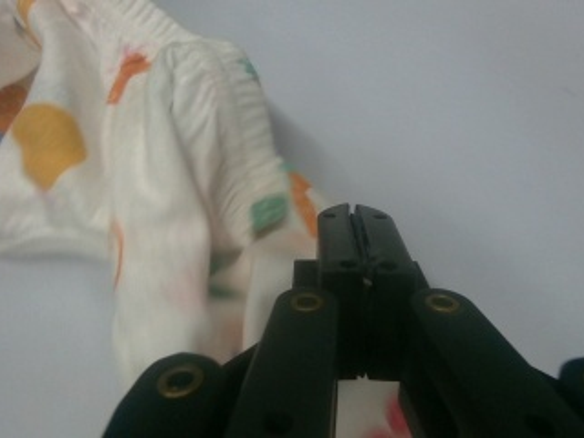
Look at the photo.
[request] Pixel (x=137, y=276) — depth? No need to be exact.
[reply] 97 millimeters
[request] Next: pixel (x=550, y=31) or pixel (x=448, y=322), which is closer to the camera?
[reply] pixel (x=448, y=322)
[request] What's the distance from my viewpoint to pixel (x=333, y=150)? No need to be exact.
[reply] 180 millimeters
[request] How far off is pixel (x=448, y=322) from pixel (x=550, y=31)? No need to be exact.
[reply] 223 millimeters
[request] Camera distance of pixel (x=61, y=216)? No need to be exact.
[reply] 127 millimeters
